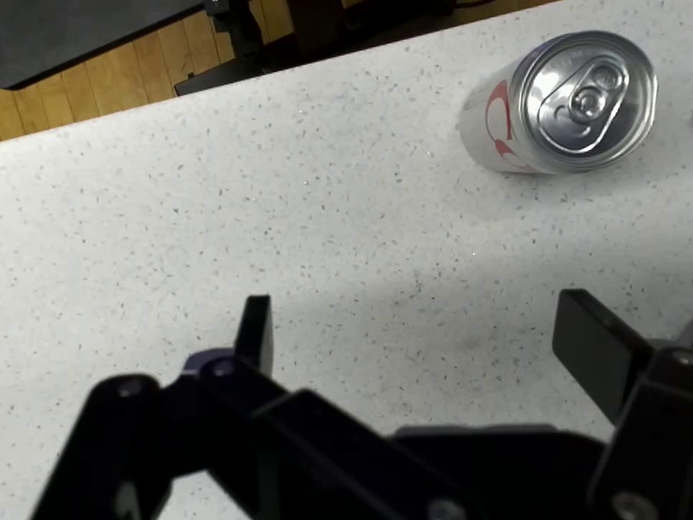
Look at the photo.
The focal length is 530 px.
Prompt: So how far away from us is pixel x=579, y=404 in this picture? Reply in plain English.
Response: Roughly 0.347 m from the viewpoint.

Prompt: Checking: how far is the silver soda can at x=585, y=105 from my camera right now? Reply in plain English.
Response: It's roughly 0.215 m from the lens.

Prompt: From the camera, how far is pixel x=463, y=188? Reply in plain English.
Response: About 0.323 m.

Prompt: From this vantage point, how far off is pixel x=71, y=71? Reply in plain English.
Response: Close to 1.130 m.

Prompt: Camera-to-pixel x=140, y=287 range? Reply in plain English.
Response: That's 0.328 m.

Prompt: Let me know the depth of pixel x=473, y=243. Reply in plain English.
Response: Estimated at 0.328 m.

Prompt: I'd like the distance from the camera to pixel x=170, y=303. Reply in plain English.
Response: The depth is 0.330 m.

